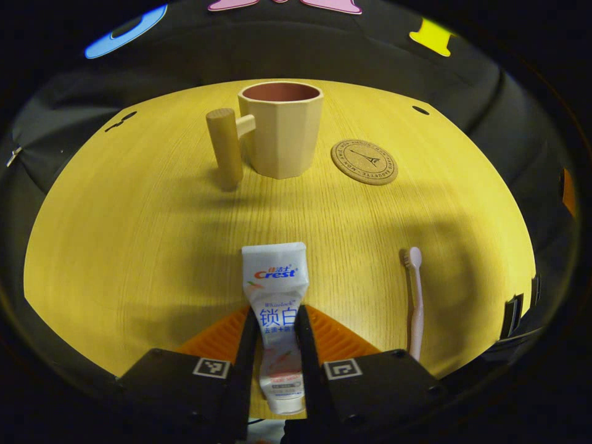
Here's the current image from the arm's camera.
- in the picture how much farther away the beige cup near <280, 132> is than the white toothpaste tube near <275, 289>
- 0.023m, approximately.
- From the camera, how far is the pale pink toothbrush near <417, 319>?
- Roughly 0.134m from the viewpoint.
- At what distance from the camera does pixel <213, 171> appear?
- That's 0.211m.
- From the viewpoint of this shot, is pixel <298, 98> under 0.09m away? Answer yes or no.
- no
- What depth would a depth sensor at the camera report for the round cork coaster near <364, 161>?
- Somewhere near 0.234m.
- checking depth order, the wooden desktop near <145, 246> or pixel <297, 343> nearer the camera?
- That's pixel <297, 343>.
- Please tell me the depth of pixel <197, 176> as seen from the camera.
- Estimated at 0.206m.
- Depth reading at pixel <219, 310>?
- Depth: 0.137m.
